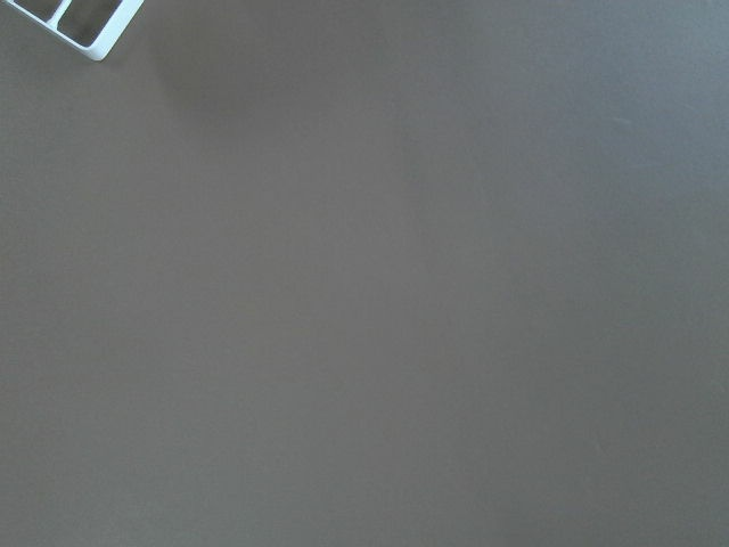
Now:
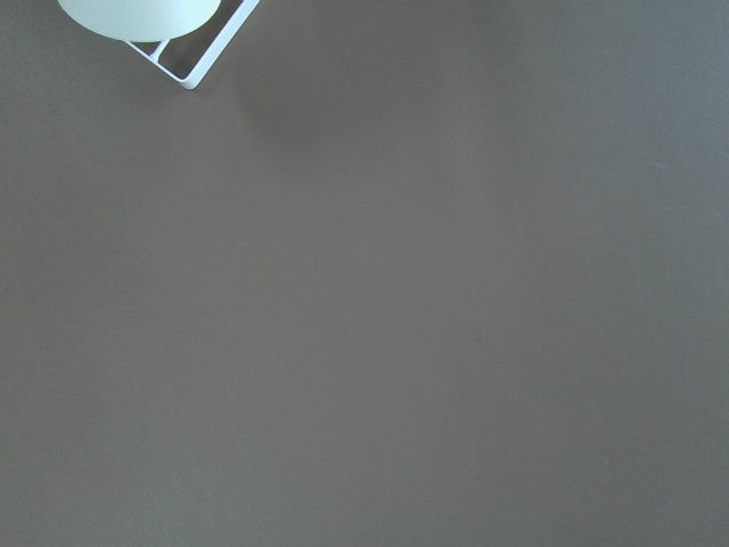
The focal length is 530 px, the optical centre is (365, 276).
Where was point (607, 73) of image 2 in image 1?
[559, 28]
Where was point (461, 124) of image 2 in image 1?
[409, 88]
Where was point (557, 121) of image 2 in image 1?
[511, 81]
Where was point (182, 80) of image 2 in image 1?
[87, 48]
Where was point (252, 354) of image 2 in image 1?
[189, 361]
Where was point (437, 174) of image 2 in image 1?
[387, 144]
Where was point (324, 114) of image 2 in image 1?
[255, 83]
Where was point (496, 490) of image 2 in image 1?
[477, 490]
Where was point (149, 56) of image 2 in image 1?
[46, 22]
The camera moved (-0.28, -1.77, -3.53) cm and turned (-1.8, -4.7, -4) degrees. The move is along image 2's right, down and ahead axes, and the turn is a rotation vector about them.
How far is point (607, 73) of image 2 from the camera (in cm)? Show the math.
Match in image 1: (559, 28)
Lens distortion: small
Without the rotation = (559, 28) rotated by (1.8, 4.7, 4) degrees = (632, 14)
Parallax in y = 14 - 73 = -59 px
Pixels from centre = 14 - 276 = -262 px
Depth = (focal length × move down - pixels from centre × move ahead) / parallax = (530 × (-1.77) - (-262) × (-3.53)) / (-59) = (-938.1 - 924.86) / (-59) = -1862.96 / (-59) = 31.6 cm
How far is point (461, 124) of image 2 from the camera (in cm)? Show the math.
Match in image 1: (409, 88)
Lens distortion: small
Without the rotation = (409, 88) rotated by (1.8, 4.7, 4) degrees = (468, 72)
Parallax in y = 72 - 124 = -52 px
Pixels from centre = 72 - 276 = -204 px
Depth = (focal length × move down - pixels from centre × move ahead) / parallax = (530 × (-1.77) - (-204) × (-3.53)) / (-52) = (-938.1 - 720.12) / (-52) = -1658.22 / (-52) = 31.9 cm
